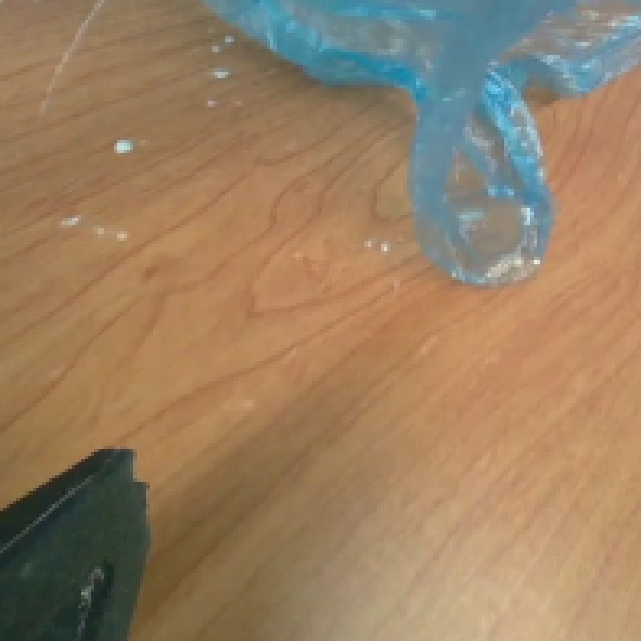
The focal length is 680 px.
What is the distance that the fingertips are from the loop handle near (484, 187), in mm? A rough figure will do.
148
